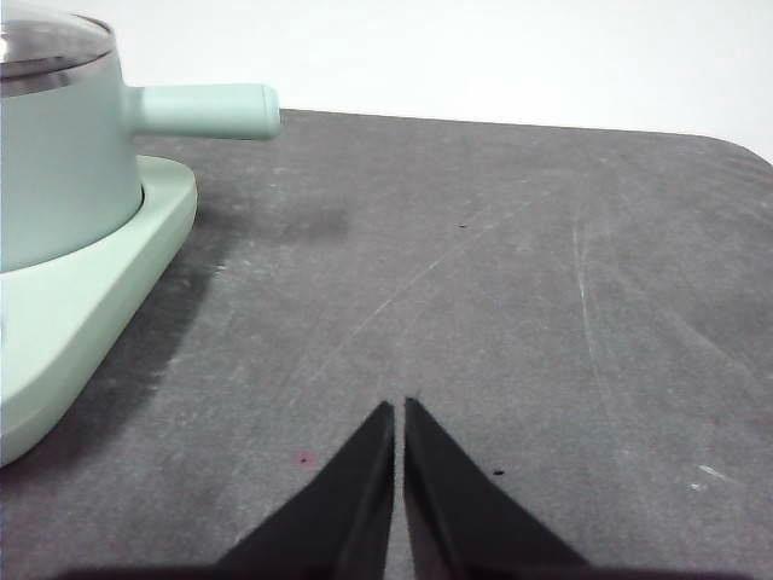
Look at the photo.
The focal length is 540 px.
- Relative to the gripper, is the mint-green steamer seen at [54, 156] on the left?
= Yes.
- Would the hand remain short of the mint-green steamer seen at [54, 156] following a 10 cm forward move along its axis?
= Yes.
